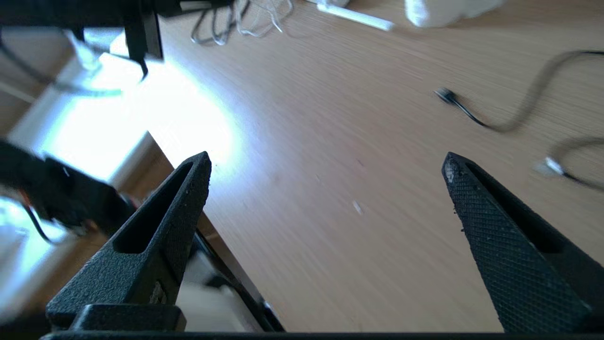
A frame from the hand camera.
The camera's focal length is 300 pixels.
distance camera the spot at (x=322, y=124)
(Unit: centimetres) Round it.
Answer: 44 centimetres
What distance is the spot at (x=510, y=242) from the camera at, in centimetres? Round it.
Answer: 8 centimetres
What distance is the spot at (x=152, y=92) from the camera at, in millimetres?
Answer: 745 millimetres
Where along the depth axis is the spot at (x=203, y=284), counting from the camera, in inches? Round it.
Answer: 20 inches
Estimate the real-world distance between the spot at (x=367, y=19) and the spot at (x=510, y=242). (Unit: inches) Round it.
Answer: 18 inches
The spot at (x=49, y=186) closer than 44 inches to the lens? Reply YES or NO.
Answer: YES
